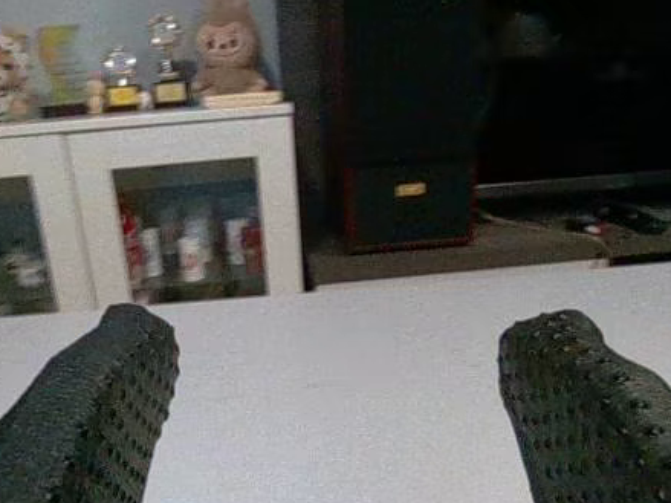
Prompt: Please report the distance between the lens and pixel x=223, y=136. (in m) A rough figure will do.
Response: About 1.01 m

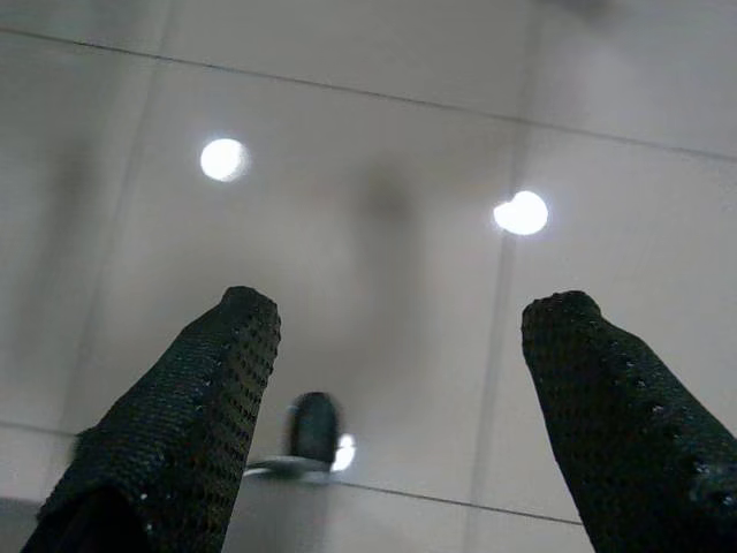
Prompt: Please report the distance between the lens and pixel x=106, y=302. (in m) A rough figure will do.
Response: About 0.67 m

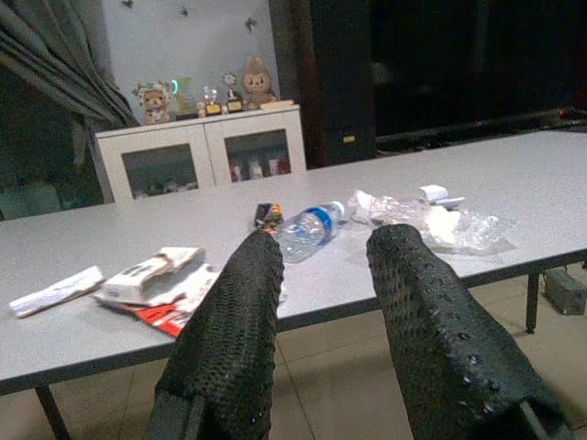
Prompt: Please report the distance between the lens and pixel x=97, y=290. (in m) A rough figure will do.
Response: About 0.49 m

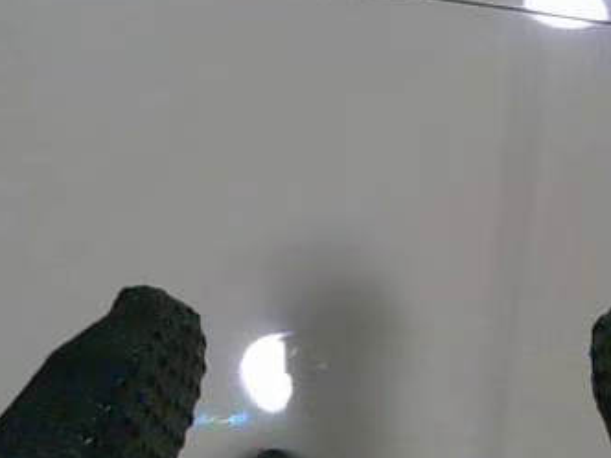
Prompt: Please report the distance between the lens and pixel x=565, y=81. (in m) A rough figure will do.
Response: About 0.69 m

